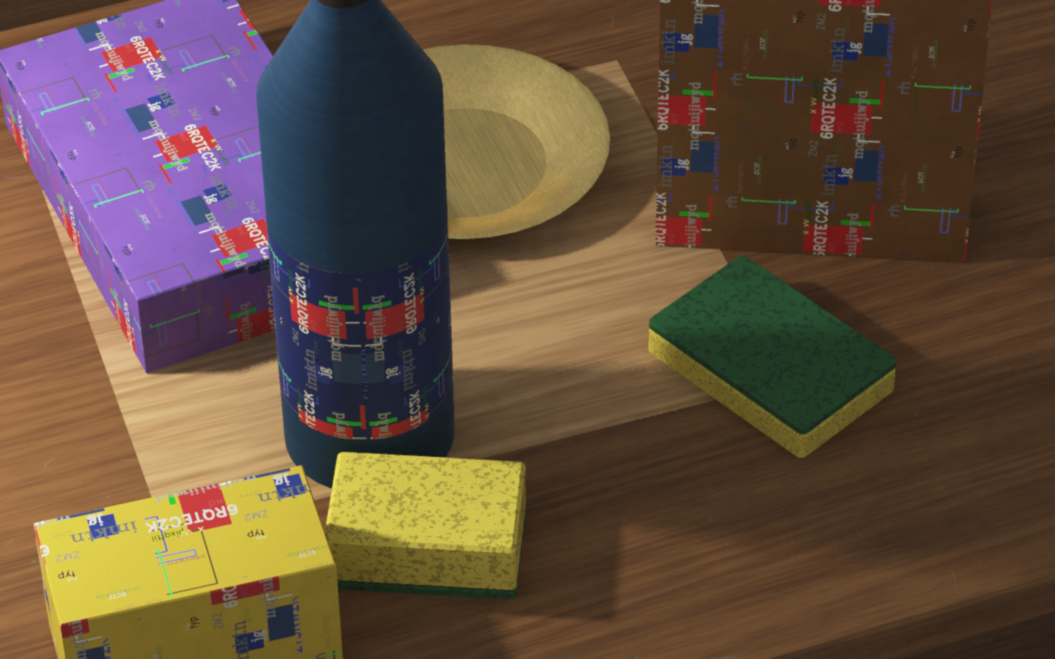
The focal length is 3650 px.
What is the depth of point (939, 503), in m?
1.84
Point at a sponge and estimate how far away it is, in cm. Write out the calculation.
Position in the image: (427, 525)
Edges: (327, 519), (524, 531)
Apparent size = √((524 - 327)² + (531 - 519)²) = 197 px
Actual size ≈ 9.7 cm
Depth = focal length · actual size / apparent size = 3650 · 9.7 / 197 = 179.7 cm
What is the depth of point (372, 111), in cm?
168.2
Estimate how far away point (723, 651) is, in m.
1.77
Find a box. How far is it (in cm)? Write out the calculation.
Position in the image: (195, 575)
Edges: (46, 605), (334, 560)
Apparent size = √((334 - 46)² + (605 - 560)²) = 291 px
Actual size ≈ 13.8 cm
Depth = focal length · actual size / apparent size = 3650 · 13.8 / 291 = 173.1 cm
